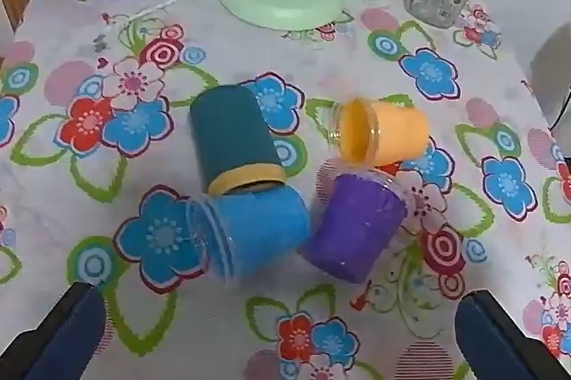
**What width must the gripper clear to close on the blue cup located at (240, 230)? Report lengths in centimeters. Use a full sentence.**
A grasp on the blue cup located at (240, 230) requires a jaw opening of about 6.0 cm.

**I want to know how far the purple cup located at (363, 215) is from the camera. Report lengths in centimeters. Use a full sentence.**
The distance between the lens and the purple cup located at (363, 215) is 32.2 cm.

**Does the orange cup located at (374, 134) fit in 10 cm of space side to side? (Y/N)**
Y

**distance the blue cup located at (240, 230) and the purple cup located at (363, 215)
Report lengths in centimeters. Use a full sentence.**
From the blue cup located at (240, 230) to the purple cup located at (363, 215) it is 9.7 cm.

